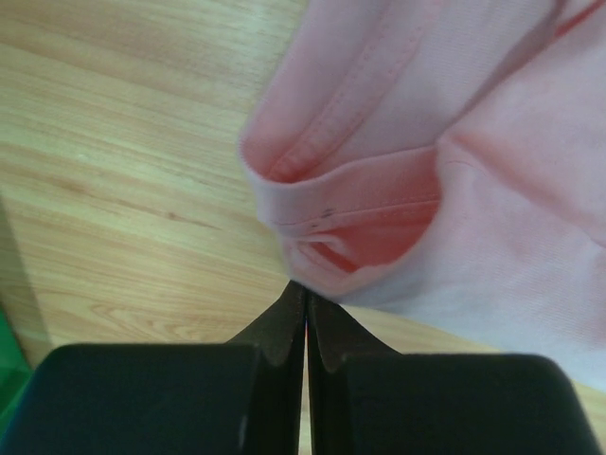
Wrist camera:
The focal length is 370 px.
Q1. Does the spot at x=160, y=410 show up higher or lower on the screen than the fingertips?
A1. Lower.

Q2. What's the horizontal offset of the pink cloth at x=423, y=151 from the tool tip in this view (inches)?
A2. 1.3 inches right.

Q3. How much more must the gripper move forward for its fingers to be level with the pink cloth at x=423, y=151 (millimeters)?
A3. 5 millimeters.

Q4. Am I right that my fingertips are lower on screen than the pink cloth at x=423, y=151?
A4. Yes.

